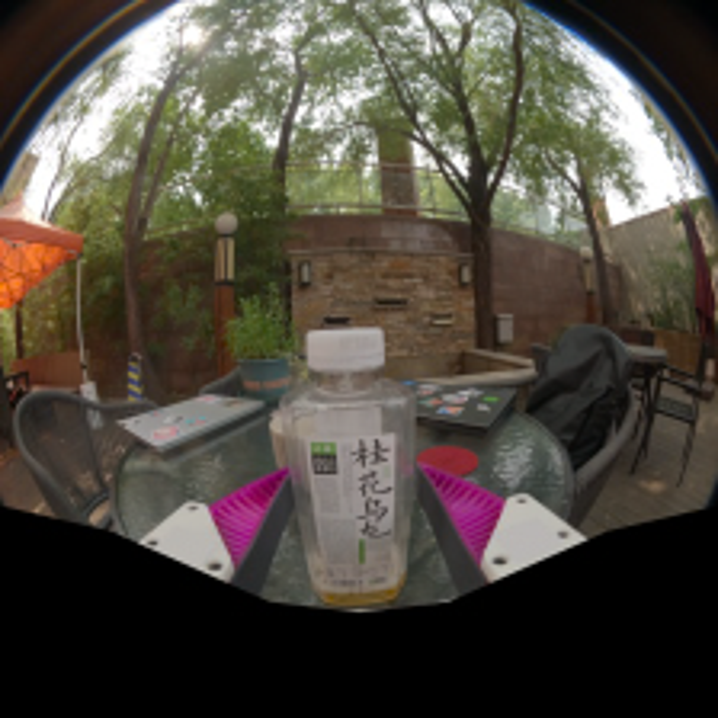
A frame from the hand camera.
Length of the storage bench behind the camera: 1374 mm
(1) Report the point-to-point distance between point (x=306, y=293) and the brick wall near (x=386, y=290).
Solution: 100 cm
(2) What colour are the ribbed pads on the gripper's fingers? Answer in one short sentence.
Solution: The ribbed pads are bright pink or magenta.
(3) What's nearer the camera in this picture, point (x=261, y=258) or point (x=578, y=399)?
Solution: point (x=578, y=399)
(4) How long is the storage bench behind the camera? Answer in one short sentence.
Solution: The storage bench is 1374 mm long.
(5) The brick wall near (x=386, y=290) — depth?
Solution: 346 cm
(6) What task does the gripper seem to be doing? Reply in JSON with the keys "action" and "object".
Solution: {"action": "grasping or reaching for", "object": "bottle"}
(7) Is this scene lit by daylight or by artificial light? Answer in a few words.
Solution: By natural daylight
